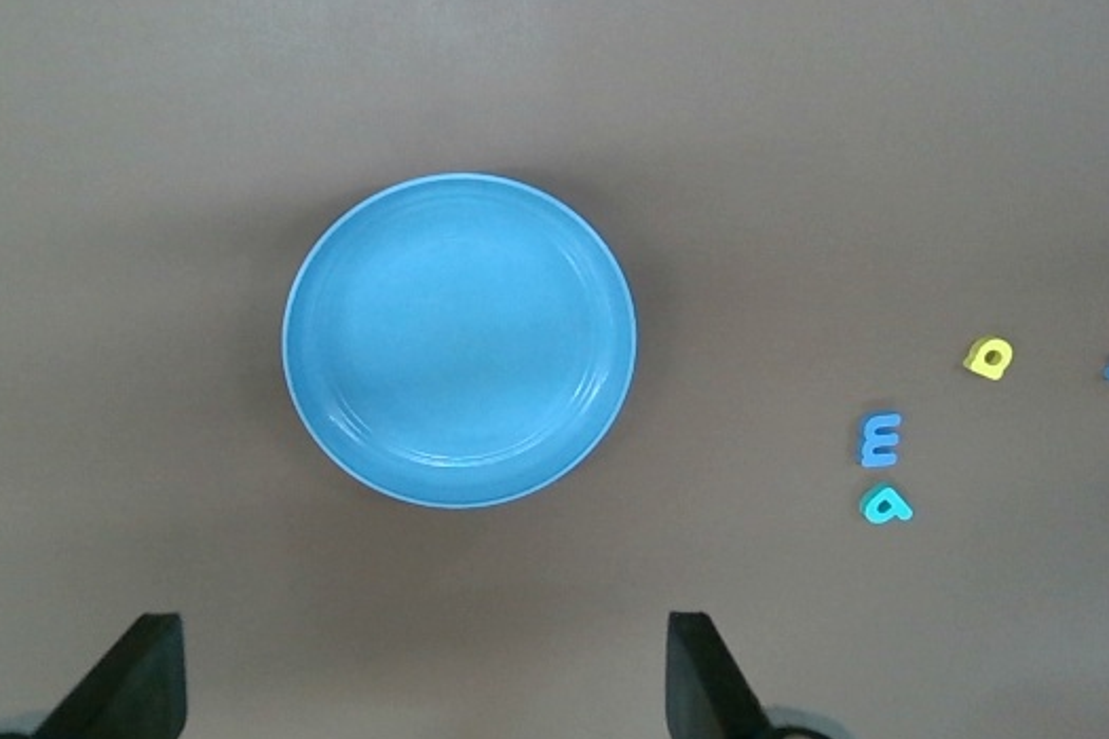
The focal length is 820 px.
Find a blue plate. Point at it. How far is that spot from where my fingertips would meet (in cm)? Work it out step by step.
Where the fingertips would meet: at (428, 631), depth ≈ 16.4 cm
Blue plate: at (461, 332), depth ≈ 47.5 cm
Ahead = object depth - fingertip depth = 47.5 - 16.4 = 31.1 cm
Right of the fingertips ≈ 0.0 cm
Down from the fingertips ≈ -5.6 cm
Straight-line distance = √(ahead² + right² + down²) = √(31.1² + 0.0² + (-5.6)²) = 31.6 cm
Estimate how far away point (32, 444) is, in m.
0.478
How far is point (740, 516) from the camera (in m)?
0.534
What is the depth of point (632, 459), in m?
0.515
